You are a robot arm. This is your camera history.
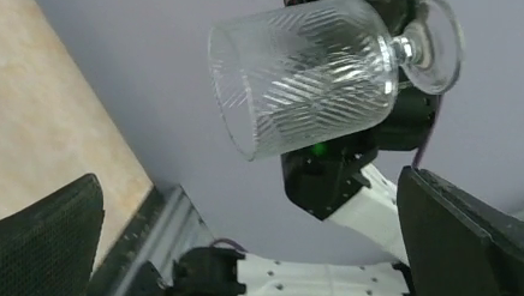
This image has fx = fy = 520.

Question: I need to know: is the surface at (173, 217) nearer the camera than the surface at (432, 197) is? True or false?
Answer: False.

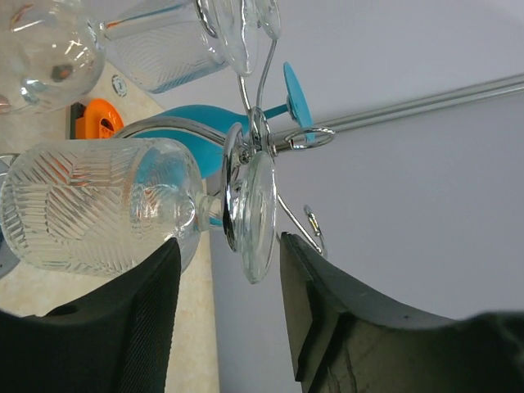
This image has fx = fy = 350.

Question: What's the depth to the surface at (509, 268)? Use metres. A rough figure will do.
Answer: 0.78 m.

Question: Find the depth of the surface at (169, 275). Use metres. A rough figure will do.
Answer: 0.12 m.

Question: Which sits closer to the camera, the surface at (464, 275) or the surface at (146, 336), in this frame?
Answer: The surface at (146, 336).

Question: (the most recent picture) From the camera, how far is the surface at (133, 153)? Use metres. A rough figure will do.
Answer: 0.15 m.

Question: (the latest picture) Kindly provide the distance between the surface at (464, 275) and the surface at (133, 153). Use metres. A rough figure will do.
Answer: 0.84 m.

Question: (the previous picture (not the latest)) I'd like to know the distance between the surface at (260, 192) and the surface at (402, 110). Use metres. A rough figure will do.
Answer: 0.50 m.

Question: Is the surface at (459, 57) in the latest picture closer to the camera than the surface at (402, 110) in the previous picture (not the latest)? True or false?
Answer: False.

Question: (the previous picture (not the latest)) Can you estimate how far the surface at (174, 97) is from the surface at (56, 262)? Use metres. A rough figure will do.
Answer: 0.75 m.

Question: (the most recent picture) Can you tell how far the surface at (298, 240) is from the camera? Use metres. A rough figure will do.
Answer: 0.14 m.

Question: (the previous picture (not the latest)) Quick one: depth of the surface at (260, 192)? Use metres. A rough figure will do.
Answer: 0.90 m.

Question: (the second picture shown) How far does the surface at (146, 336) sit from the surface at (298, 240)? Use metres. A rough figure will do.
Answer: 0.07 m.

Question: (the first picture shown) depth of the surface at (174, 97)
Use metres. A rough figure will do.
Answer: 0.85 m.

